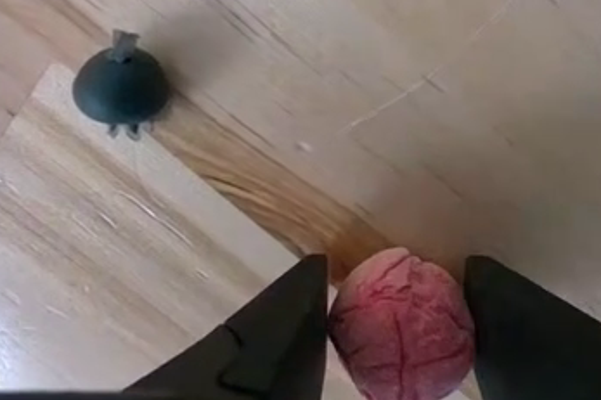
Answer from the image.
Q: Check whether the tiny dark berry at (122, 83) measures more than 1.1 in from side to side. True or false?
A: false
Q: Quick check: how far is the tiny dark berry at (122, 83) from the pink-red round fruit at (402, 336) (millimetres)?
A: around 63 mm
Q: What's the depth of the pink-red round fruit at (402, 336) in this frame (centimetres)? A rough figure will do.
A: around 9 cm
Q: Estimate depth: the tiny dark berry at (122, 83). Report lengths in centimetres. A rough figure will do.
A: around 9 cm
